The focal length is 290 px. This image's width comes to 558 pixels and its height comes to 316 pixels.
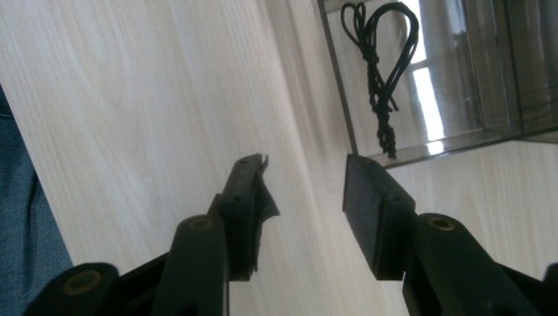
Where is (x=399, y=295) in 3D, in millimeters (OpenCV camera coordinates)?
(81, 93, 192)

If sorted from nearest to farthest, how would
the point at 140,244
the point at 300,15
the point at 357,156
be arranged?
the point at 357,156 → the point at 300,15 → the point at 140,244

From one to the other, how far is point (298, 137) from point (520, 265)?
0.170 m

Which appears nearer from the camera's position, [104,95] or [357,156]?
[357,156]

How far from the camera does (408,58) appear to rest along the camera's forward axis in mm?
165

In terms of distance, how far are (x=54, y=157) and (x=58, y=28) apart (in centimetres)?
7.5

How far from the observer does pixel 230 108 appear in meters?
0.169

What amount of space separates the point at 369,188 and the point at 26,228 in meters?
0.261

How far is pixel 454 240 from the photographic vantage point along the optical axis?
6.2 centimetres

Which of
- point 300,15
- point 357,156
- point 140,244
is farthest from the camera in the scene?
point 140,244

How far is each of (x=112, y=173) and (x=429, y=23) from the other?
0.207 metres

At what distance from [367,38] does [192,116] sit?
0.111m

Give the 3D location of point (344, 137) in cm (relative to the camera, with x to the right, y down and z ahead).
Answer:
(3.9, -1.2, 17.2)

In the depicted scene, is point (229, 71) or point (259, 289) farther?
point (259, 289)

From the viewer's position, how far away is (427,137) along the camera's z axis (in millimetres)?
172

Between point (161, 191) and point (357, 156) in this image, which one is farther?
point (161, 191)

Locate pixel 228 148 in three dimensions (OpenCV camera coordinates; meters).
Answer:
(-0.030, -0.006, 0.172)

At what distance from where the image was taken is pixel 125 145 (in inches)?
6.75

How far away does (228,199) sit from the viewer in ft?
0.248

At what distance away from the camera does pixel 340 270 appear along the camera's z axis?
0.188m

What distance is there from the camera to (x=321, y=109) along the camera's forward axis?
0.556 ft

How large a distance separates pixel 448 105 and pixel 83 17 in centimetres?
21.7

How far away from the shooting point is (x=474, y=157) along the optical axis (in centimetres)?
17.4
